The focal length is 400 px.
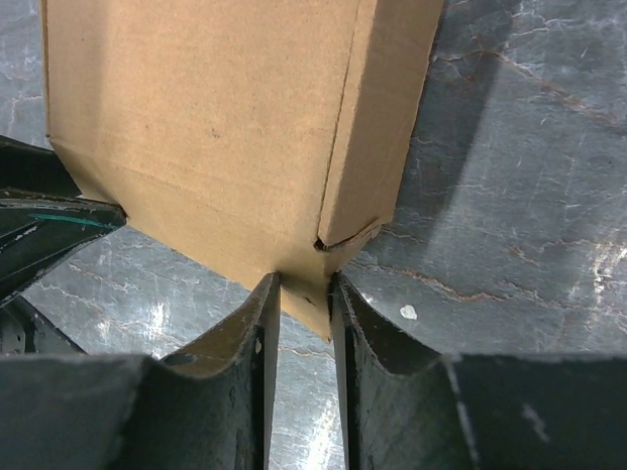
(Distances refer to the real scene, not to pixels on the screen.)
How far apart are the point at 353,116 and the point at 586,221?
0.09 meters

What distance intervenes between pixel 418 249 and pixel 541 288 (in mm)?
46

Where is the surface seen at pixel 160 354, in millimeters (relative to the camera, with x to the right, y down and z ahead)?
(-101, 79, 259)

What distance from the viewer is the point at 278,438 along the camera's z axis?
21.3 cm

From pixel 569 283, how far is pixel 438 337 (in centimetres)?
5.2

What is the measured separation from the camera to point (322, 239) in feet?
0.42

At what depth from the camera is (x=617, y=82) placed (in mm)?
123

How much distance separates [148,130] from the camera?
163mm

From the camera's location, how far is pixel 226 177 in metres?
0.14

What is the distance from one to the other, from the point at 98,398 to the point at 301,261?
0.11 meters

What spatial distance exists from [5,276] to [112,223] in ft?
0.17

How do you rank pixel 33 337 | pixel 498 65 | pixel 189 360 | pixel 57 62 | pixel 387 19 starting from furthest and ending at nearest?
pixel 33 337
pixel 57 62
pixel 498 65
pixel 387 19
pixel 189 360

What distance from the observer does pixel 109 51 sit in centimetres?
16.7

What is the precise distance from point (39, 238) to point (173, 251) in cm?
7.2

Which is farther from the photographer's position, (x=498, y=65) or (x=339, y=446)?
(x=339, y=446)

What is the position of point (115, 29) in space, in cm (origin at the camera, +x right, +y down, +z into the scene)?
(-8.2, -8.5, 16.2)

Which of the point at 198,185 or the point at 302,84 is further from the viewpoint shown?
the point at 198,185

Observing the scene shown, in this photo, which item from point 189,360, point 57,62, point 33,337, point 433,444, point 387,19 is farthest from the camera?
point 33,337

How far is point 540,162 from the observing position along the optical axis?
13.6cm

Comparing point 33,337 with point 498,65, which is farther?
point 33,337

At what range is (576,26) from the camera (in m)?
0.13

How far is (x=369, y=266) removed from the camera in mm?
174

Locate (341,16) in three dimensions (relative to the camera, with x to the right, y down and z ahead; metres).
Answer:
(0.008, -0.061, 0.110)
